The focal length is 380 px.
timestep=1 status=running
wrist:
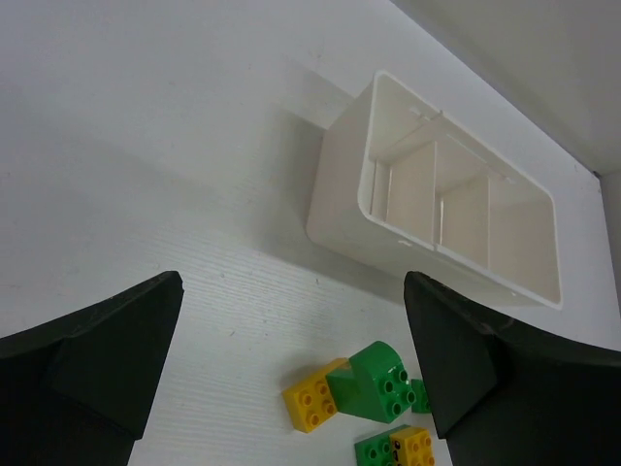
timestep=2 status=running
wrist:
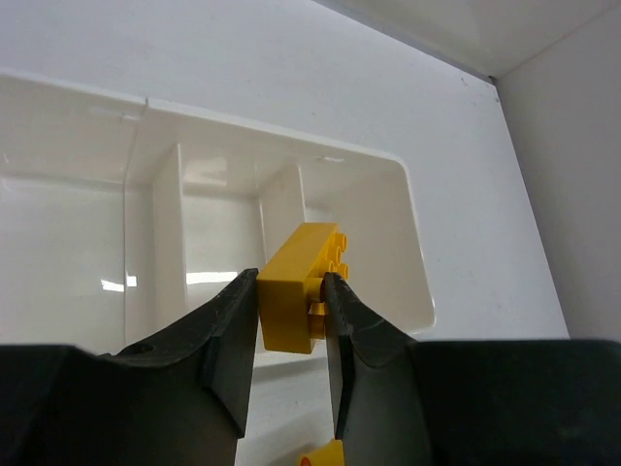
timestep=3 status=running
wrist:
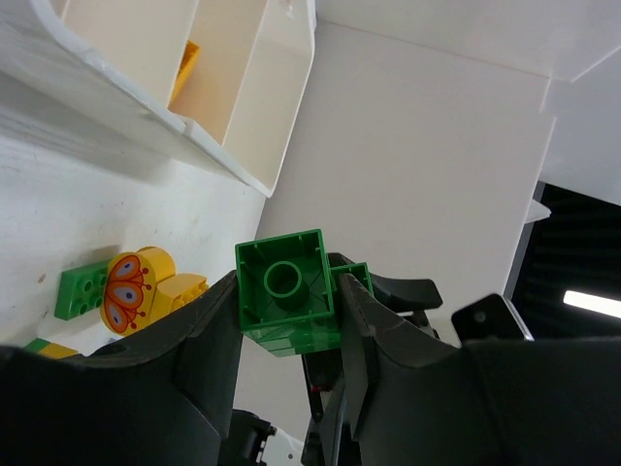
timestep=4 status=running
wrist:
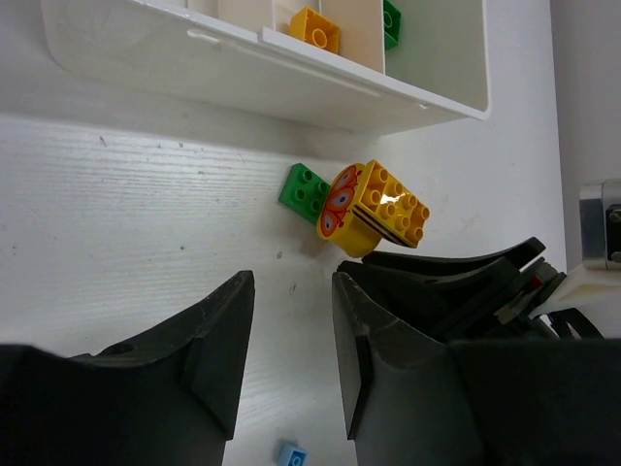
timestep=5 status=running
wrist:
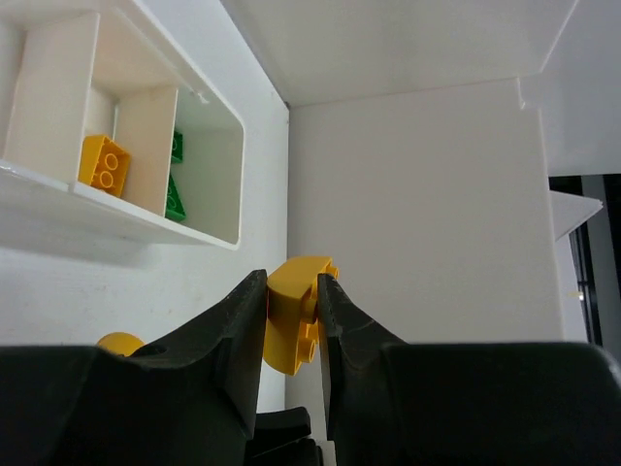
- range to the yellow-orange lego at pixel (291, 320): 13.7cm
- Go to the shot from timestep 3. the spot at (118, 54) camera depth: 17.5cm
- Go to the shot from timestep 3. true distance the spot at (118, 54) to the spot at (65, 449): 18.0cm
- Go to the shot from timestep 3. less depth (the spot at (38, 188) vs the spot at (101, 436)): The spot at (101, 436)
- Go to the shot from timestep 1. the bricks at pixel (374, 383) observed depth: 25.7cm
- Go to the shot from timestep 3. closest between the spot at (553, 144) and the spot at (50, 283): The spot at (50, 283)
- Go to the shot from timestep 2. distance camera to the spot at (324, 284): 13.6cm
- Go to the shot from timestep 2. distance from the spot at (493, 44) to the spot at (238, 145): 56.5cm
